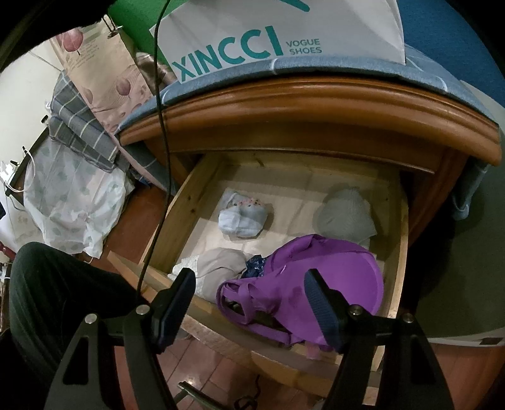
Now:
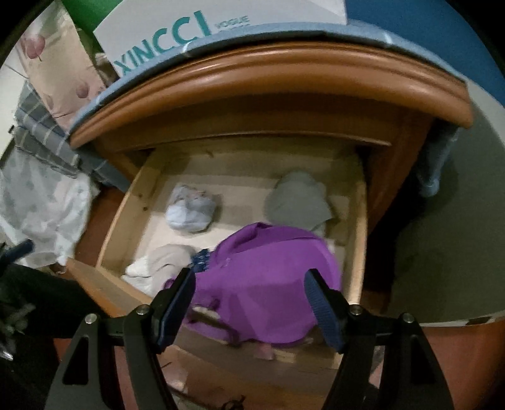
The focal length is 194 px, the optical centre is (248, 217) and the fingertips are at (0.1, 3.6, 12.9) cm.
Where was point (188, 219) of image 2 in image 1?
[241, 225]
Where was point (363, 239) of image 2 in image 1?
[405, 256]
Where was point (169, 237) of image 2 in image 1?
[219, 241]
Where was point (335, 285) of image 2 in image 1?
[378, 295]
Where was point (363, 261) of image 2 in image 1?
[403, 275]
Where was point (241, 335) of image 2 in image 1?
[293, 337]
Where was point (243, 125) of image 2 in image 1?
[304, 143]
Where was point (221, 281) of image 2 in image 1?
[278, 287]
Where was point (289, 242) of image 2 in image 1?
[343, 254]
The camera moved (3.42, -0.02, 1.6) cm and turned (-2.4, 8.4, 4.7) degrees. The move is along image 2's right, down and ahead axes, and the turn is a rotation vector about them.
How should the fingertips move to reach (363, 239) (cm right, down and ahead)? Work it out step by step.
Match in image 1: (405, 256)
Lens distortion: too large to triangulate
Estimated depth ~ 16.3 cm
Right of the camera ~ 11.0 cm
Down from the camera ~ 2.1 cm
Offset = (right, down, depth) - fingertips = (11.0, 2.1, 16.3) - (0.1, 3.6, 12.9) = (10.9, -1.5, 3.4) cm
Would the fingertips close on that exact spot? no
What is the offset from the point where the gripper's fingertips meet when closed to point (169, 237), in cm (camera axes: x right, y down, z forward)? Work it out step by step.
Match in image 1: (219, 241)
Lens distortion: too large to triangulate
Estimated depth ~ 30.8 cm
Right of the camera ~ -13.4 cm
Down from the camera ~ 3.4 cm
Offset = (right, down, depth) - fingertips = (-13.4, 3.4, 30.8) - (0.1, 3.6, 12.9) = (-13.5, -0.2, 17.9) cm
Would the fingertips close on that exact spot? no
